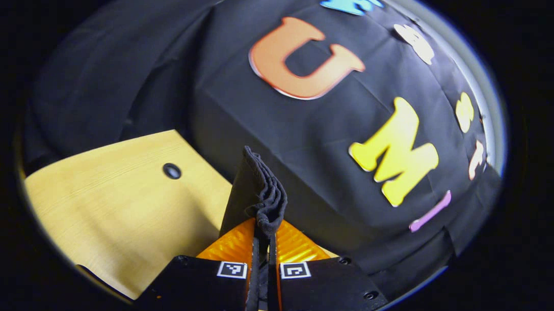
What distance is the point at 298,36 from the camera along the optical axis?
1.168 feet

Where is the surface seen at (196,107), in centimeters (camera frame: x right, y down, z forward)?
(-24.4, -16.8, 43.8)

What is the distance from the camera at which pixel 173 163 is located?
36.9 cm

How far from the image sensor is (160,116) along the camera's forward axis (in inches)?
18.49

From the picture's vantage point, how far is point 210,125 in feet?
1.474

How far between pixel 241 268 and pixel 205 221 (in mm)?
297

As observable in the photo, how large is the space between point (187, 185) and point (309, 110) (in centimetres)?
38.0

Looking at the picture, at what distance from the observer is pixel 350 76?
0.377 metres

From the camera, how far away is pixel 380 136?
40.0cm

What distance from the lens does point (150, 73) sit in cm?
37.5

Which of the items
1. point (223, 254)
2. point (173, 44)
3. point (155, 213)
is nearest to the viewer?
point (223, 254)

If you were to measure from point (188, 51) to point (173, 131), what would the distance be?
32.3cm

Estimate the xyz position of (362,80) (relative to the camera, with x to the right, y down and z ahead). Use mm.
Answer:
(248, -242, 374)

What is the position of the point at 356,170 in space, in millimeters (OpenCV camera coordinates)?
(232, 49, 434)

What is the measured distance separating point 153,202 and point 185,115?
347 mm

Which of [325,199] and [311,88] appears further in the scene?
[325,199]

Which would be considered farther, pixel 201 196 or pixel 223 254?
pixel 201 196

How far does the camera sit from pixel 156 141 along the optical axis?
0.372 m

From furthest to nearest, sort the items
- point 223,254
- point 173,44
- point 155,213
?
1. point 173,44
2. point 155,213
3. point 223,254

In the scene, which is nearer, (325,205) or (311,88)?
(311,88)

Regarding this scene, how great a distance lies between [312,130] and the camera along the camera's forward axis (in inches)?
16.60

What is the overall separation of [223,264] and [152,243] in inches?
9.05

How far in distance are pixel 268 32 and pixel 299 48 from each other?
0.115m
